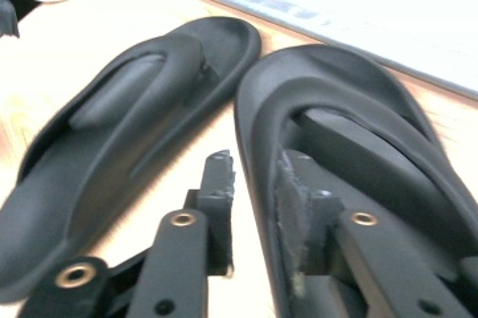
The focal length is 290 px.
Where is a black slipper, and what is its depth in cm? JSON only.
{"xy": [104, 149], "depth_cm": 17.9}
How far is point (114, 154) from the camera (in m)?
0.182
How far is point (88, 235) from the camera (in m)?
0.197
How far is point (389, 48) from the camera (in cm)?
20.9
